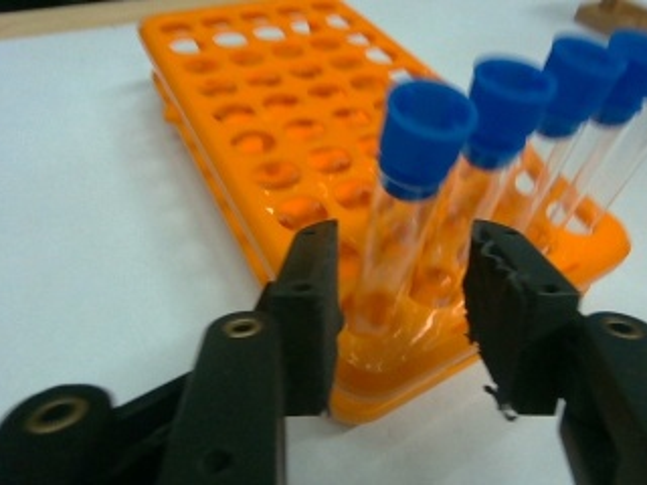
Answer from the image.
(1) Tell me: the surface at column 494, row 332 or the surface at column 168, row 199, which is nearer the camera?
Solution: The surface at column 494, row 332.
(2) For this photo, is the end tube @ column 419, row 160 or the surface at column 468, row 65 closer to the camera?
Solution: The end tube @ column 419, row 160.
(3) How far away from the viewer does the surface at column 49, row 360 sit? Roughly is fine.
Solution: 17 centimetres.
